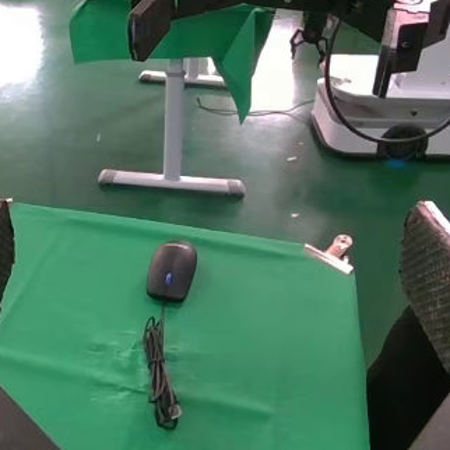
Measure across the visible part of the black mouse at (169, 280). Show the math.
Actual span ≈ 9.1 cm
Endpoints: (165, 303), (178, 241)
Span in the image = √((178 − 165)² + (303 − 241)²) = 63 px
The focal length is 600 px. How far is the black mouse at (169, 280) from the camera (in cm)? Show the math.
Distance = focal length × actual span / span in the image = 600 × 9.1 / 63 = 86.7 cm
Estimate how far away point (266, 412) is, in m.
0.67
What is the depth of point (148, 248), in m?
0.86
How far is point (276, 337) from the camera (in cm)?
75.1
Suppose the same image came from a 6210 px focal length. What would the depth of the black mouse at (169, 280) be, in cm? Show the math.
Distance = focal length × actual span / span in the image = 6210 × 9.1 / 63 = 897.0 cm
